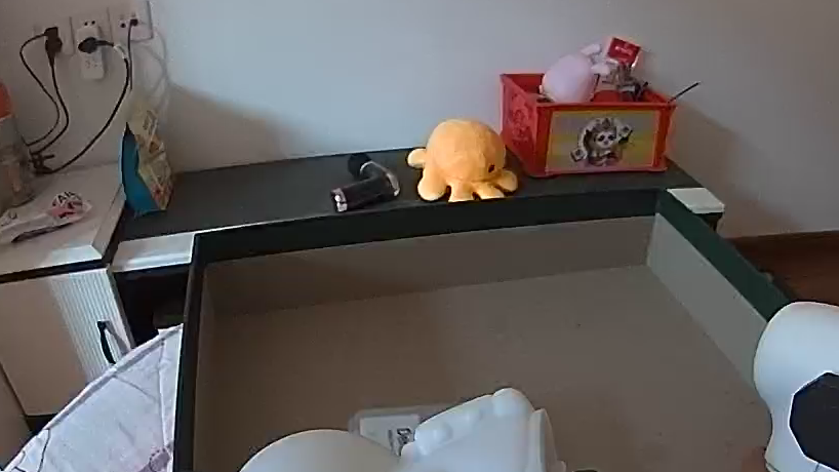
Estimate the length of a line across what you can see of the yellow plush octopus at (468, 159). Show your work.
Actual size ≈ 19.4 cm
Edges: (408, 164), (508, 156)
Size in pixels = sqrt((508 - 408)^2 + (164 - 156)^2) = 100 px
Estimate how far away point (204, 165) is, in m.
1.325
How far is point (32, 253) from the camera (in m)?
0.990
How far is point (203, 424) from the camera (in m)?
0.244
